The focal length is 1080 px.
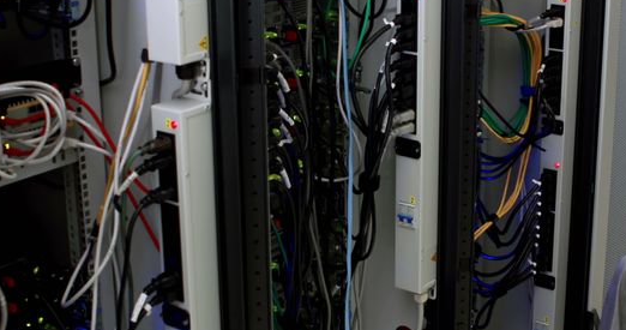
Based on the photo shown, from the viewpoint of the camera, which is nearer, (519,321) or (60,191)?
(60,191)

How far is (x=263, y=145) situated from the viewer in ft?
5.89

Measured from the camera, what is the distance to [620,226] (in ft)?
9.69

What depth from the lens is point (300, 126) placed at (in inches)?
85.4

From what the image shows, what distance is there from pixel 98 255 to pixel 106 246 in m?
0.14

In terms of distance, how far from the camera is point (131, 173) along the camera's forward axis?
178cm

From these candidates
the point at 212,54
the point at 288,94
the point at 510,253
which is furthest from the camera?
the point at 510,253

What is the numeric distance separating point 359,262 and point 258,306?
23.3 inches

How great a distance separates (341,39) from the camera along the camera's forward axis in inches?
87.2

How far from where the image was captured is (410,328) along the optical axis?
97.3 inches

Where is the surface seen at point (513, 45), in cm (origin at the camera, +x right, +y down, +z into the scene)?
(53, -31, 281)

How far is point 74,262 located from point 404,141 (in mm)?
699

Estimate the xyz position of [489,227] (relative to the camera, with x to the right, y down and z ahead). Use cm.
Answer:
(46, 16, 282)

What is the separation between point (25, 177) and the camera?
1.87 m

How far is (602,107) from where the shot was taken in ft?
8.88

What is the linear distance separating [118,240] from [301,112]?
1.42 ft

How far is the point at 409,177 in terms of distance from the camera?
2262mm

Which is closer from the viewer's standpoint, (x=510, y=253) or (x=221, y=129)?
(x=221, y=129)

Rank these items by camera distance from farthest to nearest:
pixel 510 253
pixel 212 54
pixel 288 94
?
pixel 510 253 → pixel 288 94 → pixel 212 54

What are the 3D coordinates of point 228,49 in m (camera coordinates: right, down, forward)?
(-0.13, -0.18, 1.73)

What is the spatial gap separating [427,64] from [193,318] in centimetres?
71

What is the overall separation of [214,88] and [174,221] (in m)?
0.24

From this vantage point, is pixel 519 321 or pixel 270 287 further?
pixel 519 321
